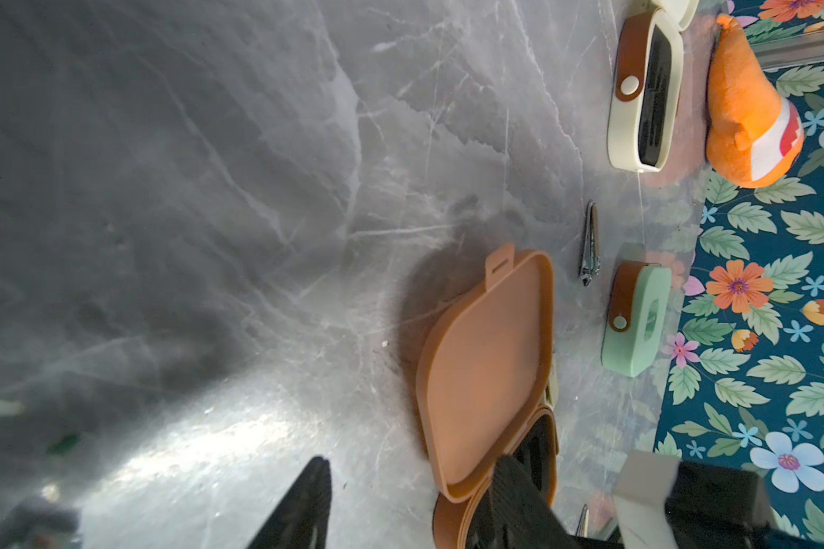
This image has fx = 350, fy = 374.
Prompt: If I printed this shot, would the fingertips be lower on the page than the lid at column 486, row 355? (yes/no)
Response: yes

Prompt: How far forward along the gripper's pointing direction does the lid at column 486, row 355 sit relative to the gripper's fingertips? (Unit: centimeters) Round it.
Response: 8 centimeters

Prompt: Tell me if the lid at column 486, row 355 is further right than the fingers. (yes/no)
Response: yes

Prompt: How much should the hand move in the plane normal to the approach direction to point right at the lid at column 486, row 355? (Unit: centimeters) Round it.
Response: 4 centimeters to the right / 3 centimeters down

